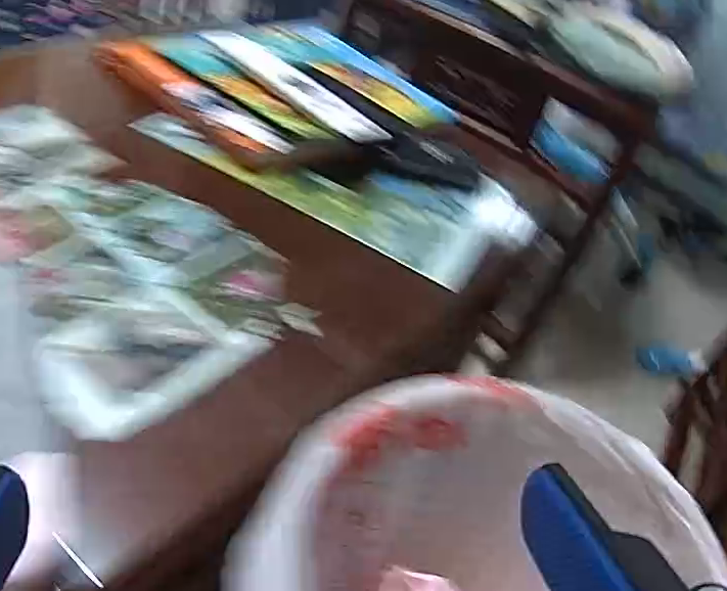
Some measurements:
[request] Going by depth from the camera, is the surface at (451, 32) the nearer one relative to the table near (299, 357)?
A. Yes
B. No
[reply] B
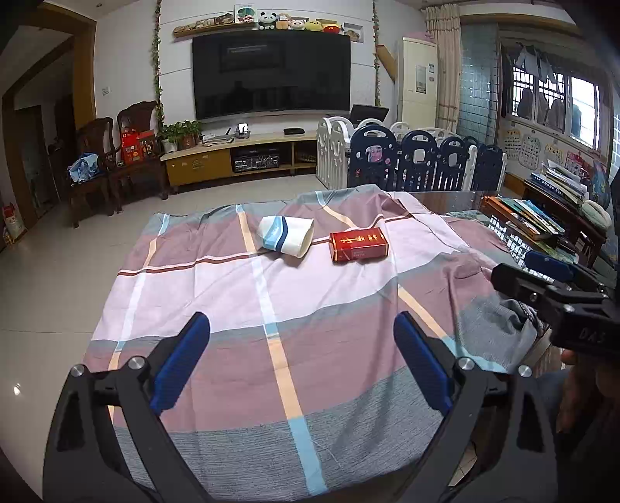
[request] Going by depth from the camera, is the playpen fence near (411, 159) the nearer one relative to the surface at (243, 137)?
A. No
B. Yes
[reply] B
